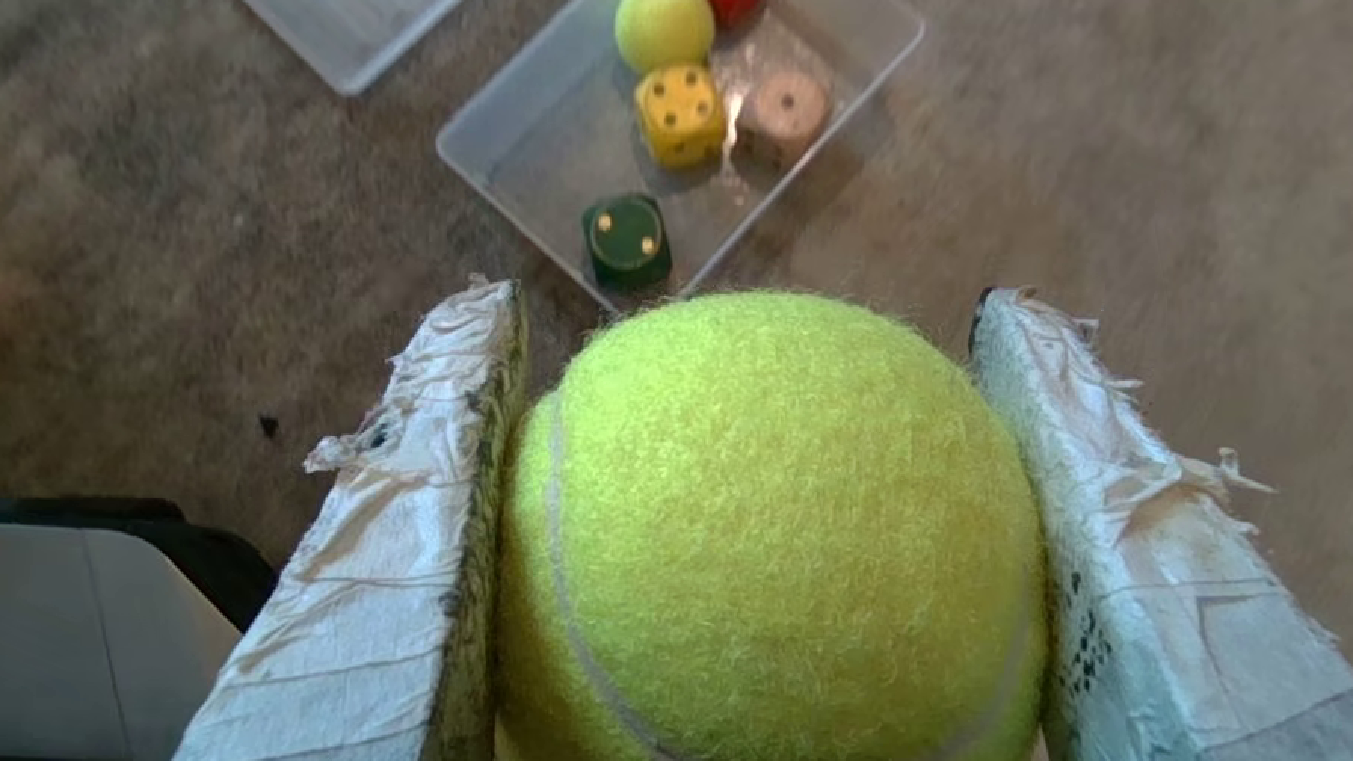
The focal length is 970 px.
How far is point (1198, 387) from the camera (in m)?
0.658
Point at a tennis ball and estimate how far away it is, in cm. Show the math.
Location: (662, 21)
Edges: (615, 31), (711, 11)
Size in the image = sqrt((711 - 615)**2 + (31 - 11)**2) = 98 px
Physical size ~ 6.4 cm
Depth = focal length * physical size / size in the image = 970 * 6.4 / 98 = 63.3 cm
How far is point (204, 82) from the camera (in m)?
0.676
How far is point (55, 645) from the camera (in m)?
0.384
